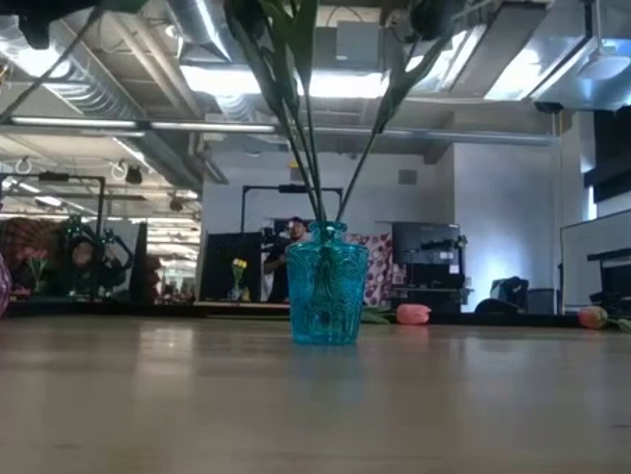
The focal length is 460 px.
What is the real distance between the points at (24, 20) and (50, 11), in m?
0.056
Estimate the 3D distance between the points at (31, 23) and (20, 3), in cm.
6.0
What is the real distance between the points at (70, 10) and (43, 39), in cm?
5.9
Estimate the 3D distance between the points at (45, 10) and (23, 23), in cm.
5.6
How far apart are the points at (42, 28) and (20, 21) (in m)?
0.035
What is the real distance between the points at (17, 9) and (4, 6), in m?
0.052
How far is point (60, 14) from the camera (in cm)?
44.3
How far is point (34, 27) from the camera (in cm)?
49.2
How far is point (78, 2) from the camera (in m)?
0.436
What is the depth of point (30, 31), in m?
0.465
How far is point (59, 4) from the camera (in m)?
0.433
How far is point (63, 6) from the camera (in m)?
0.433
